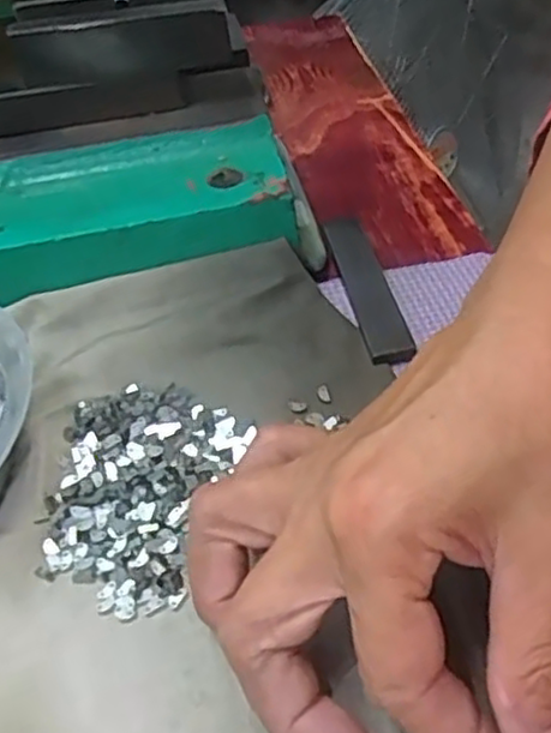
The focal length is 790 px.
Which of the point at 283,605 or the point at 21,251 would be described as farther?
the point at 21,251

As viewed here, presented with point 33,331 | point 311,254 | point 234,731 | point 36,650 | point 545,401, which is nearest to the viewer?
point 545,401

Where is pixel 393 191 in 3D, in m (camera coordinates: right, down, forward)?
(0.062, -0.093, 0.408)

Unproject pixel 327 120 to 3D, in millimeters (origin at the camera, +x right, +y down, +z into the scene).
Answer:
(31, -148, 462)

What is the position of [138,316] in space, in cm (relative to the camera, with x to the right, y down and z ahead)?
(-5.4, -2.1, 32.3)

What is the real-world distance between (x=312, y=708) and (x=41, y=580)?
9.9 centimetres

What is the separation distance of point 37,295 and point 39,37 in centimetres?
10.2

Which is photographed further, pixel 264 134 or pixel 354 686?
pixel 264 134

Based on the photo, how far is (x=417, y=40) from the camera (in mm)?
1237

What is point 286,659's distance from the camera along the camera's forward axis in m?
0.209

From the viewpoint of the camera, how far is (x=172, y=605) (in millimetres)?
250

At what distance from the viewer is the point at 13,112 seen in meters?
0.334

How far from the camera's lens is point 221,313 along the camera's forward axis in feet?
1.032

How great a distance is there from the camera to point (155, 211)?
0.315 metres

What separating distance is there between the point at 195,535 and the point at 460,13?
1282 mm

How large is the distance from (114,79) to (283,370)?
0.466 ft

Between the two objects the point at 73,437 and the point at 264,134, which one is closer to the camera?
the point at 73,437

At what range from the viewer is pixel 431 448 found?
18.9cm

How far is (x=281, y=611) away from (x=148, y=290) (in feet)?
0.517

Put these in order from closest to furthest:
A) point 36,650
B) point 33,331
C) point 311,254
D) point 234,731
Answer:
point 234,731, point 36,650, point 33,331, point 311,254

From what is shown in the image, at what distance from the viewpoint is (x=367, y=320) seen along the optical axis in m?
0.325

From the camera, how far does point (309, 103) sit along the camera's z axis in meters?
0.479

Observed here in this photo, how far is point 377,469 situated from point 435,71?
4.133 ft
